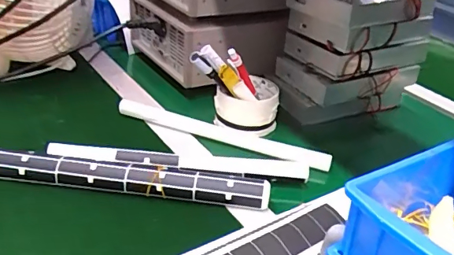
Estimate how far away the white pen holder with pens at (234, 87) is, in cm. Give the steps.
Edges: (234, 49), (234, 129)
True span ~ 11.0 cm
Span in pixels = 129 - 49 = 80 px
Focal length ~ 460 px
Distance from the camera = focal length * true span / span in pixels = 460 * 11.0 / 80 = 63.2 cm
